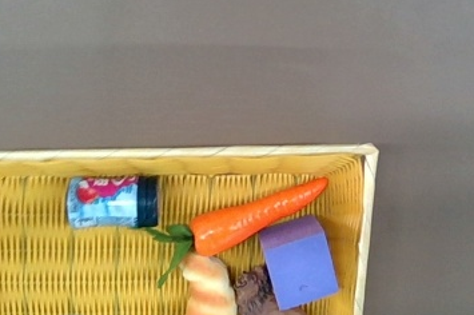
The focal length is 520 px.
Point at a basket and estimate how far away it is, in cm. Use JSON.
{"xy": [11, 268], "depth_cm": 50.6}
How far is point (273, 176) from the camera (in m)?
0.52
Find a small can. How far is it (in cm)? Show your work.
Pixel: (96, 200)
Endpoints: (67, 202), (156, 202)
Apparent span = 156 - 67 = 89 px
Real span ≈ 7.7 cm
Depth = focal length × real span / apparent span = 520 × 7.7 / 89 = 45.0 cm
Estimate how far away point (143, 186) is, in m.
0.47
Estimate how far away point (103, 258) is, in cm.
51.6
